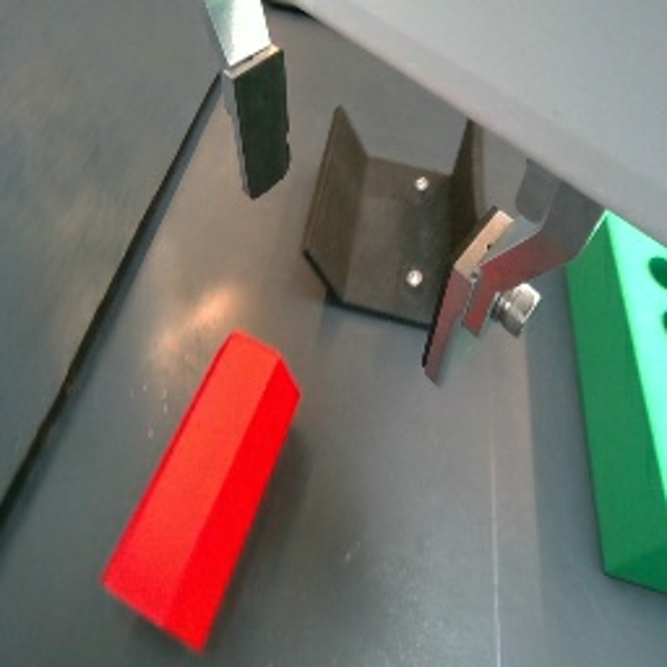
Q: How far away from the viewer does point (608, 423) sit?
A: 8.9 inches
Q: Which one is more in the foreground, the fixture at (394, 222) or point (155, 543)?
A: Point (155, 543)
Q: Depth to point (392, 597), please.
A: 7.8 inches
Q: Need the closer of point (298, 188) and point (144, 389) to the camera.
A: Point (144, 389)
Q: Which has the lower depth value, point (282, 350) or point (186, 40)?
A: Point (282, 350)
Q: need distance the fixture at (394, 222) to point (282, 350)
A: 4.5 inches
